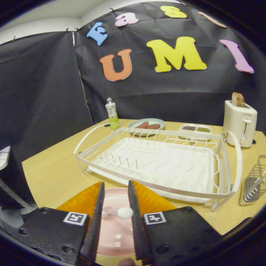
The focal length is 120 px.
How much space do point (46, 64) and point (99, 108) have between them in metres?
0.692

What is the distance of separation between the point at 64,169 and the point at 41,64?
900 millimetres

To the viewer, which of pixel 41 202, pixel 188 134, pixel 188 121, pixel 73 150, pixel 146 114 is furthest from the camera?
pixel 146 114

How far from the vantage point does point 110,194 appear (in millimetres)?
224

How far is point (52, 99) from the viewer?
2.334 ft

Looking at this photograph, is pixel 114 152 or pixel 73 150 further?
pixel 73 150

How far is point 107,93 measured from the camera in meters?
0.967

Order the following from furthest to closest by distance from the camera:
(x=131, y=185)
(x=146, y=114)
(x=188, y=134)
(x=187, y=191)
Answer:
(x=146, y=114) → (x=188, y=134) → (x=187, y=191) → (x=131, y=185)

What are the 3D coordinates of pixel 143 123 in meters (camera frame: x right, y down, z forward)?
(0.065, -0.063, 0.725)

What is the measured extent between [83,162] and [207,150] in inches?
15.77

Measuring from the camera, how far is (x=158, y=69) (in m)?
0.678

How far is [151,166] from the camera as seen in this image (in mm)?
333

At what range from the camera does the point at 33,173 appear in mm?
319

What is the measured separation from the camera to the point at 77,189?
0.267 meters

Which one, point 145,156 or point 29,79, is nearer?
point 145,156

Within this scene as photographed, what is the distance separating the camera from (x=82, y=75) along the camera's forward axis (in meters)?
0.892

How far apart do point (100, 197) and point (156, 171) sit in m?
0.239

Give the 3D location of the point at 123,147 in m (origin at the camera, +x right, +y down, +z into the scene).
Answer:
(-0.036, 0.064, 0.465)

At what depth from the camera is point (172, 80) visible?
26.34 inches

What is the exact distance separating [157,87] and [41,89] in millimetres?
835

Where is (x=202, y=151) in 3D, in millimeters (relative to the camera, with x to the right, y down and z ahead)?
(241, 71, 352)

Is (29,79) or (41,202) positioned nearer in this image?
(41,202)

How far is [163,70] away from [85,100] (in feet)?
2.364
